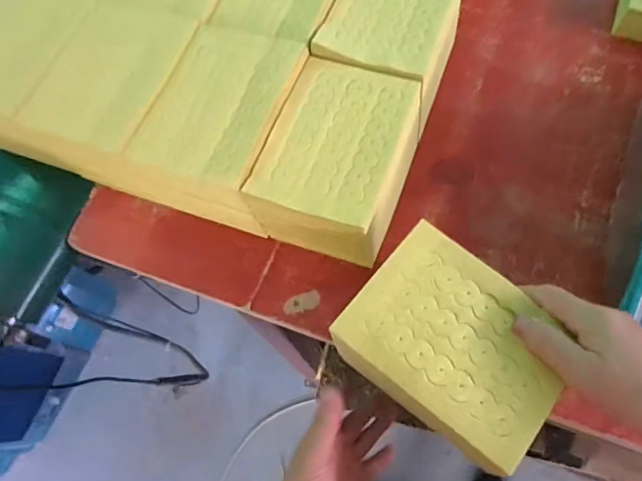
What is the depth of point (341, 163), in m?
0.399
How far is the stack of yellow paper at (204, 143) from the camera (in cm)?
46.7
